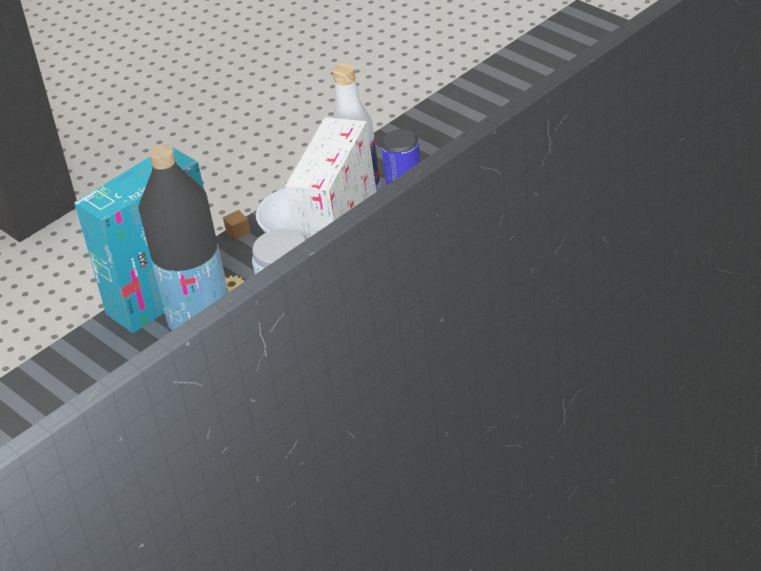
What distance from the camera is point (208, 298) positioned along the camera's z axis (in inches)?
87.05

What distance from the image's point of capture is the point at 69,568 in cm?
141.8

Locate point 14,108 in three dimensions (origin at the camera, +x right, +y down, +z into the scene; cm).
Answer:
(-80.1, -38.7, 372.3)

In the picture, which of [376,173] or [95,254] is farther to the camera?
[376,173]

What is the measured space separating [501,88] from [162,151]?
0.755m

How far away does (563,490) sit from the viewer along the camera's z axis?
77.54 inches

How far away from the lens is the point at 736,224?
200.1cm

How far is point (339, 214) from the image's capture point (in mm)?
2233

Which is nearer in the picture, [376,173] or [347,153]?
[347,153]

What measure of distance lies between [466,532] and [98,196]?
718 mm

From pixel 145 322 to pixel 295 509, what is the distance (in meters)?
0.780

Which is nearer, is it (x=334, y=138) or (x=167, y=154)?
(x=167, y=154)

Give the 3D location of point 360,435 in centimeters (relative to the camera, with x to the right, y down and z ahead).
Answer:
(-2.0, 14.4, 163.5)

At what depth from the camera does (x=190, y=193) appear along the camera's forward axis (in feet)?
6.977

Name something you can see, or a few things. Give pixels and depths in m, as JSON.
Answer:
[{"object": "block", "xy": [236, 225], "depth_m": 2.446}]

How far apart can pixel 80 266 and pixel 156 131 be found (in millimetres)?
519

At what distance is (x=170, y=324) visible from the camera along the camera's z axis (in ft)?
7.392

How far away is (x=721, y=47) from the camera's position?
5.944ft
